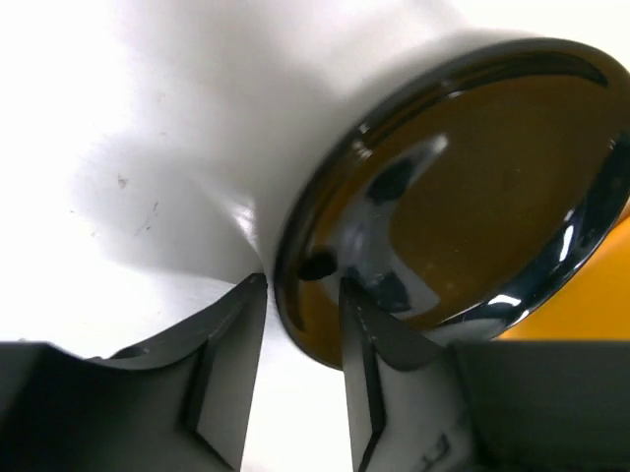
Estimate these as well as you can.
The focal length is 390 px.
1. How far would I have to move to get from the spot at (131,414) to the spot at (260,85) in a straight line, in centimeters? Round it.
around 8 cm
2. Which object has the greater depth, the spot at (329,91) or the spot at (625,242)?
the spot at (625,242)
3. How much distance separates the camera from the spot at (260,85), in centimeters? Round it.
around 10 cm
